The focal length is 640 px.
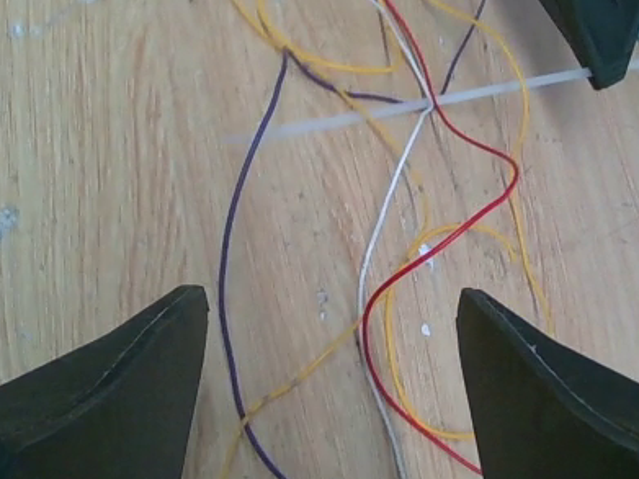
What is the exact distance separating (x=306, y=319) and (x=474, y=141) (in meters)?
0.148

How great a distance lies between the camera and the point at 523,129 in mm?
360

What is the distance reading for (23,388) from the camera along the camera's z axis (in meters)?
0.087

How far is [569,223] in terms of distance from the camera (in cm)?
36.3

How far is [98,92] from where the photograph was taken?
0.703ft

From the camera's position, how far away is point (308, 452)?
22.5 cm

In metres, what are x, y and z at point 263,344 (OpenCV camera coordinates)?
(-0.019, 0.036, 0.226)

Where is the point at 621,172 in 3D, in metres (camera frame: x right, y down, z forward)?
(0.202, -0.045, 0.417)

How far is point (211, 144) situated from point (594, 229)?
25.0 cm

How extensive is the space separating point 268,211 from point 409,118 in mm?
99

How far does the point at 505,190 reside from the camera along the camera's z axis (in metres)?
0.334

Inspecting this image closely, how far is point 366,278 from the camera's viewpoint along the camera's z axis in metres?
0.261

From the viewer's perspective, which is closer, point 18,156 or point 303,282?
point 18,156

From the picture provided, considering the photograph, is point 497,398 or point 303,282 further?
point 303,282

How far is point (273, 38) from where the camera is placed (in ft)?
0.871

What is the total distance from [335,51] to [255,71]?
0.047 metres

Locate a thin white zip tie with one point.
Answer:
(347, 118)

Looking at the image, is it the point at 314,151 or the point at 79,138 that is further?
the point at 314,151
